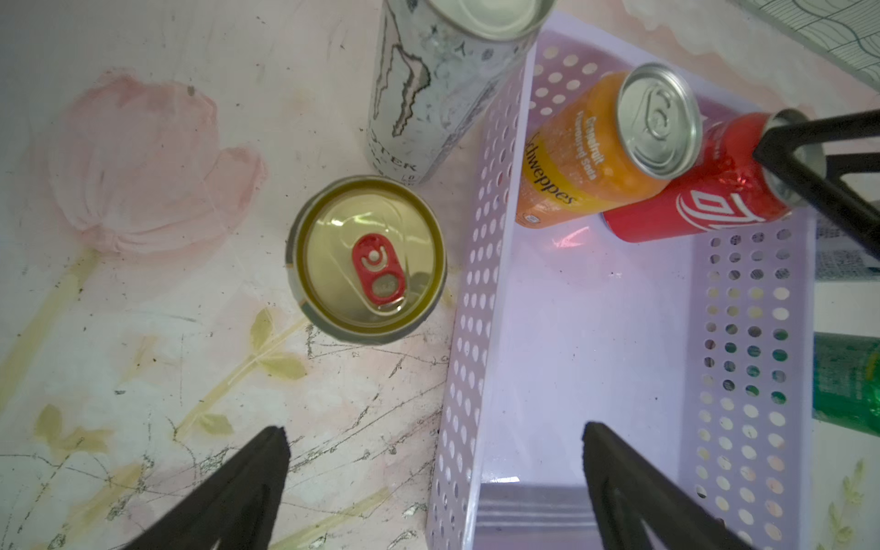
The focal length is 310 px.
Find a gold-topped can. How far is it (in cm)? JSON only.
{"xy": [365, 255], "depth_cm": 11.2}
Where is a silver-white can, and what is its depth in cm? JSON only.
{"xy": [450, 44], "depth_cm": 9.9}
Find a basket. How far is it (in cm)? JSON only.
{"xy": [658, 338], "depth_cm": 28.8}
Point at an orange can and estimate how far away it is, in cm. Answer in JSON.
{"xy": [606, 153], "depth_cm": 15.1}
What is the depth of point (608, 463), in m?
0.082
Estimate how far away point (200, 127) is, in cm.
20.1
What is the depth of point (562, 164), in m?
0.175
